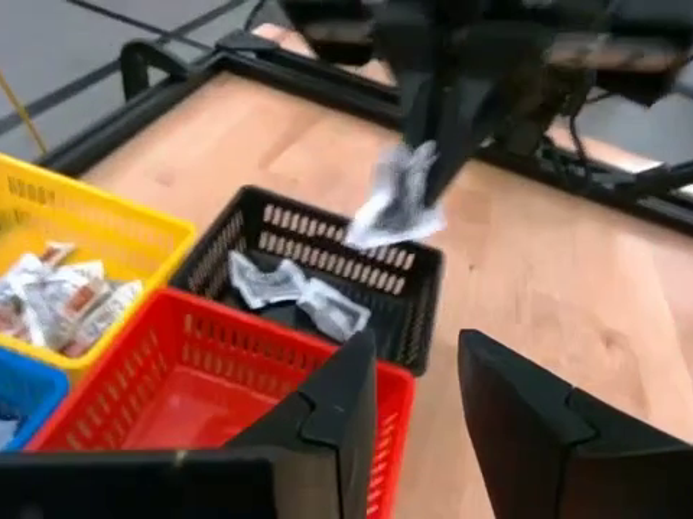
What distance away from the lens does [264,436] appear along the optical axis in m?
0.06

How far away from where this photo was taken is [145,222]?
0.995 ft

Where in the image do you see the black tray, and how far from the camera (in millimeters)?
(325, 281), 356 millimeters

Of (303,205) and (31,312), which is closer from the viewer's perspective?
(31,312)

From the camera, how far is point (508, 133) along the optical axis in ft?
1.73

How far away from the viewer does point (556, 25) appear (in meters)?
0.18

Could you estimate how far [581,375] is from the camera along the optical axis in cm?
35.1

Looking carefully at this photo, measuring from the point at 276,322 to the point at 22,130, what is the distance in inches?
70.46

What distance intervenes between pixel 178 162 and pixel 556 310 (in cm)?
36.3

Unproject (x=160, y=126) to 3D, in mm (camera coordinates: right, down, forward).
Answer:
(-181, -131, 467)

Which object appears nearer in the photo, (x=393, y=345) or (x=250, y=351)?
(x=250, y=351)

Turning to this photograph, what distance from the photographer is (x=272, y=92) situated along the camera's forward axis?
0.56 meters

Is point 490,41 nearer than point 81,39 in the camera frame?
Yes

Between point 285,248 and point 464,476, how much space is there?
20.1 centimetres

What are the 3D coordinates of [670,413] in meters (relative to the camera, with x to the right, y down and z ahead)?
(0.249, 0.118, 0.342)

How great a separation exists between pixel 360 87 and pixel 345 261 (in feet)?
1.03

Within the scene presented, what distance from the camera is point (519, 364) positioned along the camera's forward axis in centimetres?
8.3

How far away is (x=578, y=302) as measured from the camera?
1.348 feet
